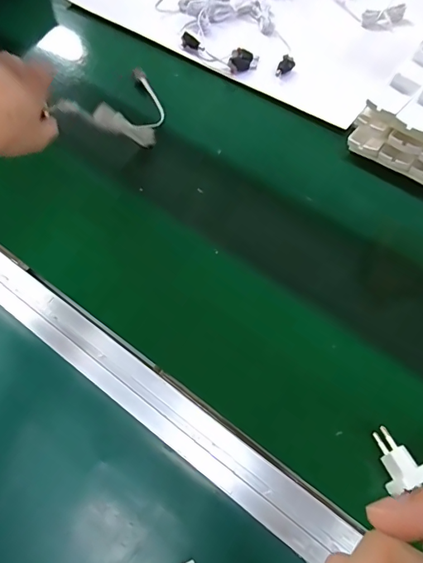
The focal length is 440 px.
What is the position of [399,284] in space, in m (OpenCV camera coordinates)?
(0.426, 0.006, 0.988)

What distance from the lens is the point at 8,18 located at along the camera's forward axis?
3.502 feet

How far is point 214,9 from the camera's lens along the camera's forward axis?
0.665 meters

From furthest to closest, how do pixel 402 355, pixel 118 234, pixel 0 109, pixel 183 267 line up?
1. pixel 402 355
2. pixel 183 267
3. pixel 118 234
4. pixel 0 109

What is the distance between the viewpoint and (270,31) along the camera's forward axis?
2.169ft

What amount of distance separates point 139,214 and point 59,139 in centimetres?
15.3

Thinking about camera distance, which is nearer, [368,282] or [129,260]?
[129,260]

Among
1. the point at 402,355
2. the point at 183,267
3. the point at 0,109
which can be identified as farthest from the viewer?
the point at 402,355

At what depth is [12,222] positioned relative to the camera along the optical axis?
49.9 centimetres

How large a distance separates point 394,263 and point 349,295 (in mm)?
124

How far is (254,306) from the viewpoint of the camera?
71.0 cm

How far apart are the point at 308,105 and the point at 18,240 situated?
0.426 meters

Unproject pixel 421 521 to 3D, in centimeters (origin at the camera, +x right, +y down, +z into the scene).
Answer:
(6.3, 7.2, 13.1)

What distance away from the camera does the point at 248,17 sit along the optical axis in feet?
2.293

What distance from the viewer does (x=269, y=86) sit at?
611mm

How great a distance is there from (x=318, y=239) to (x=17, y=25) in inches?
37.52

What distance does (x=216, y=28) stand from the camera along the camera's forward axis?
0.665 m

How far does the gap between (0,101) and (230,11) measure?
19.36 inches

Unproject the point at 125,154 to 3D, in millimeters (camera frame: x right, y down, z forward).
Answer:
(-112, -165, 569)

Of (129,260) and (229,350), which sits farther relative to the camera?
(229,350)

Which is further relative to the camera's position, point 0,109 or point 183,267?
point 183,267

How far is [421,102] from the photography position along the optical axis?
0.508 m

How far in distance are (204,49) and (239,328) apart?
16.56 inches
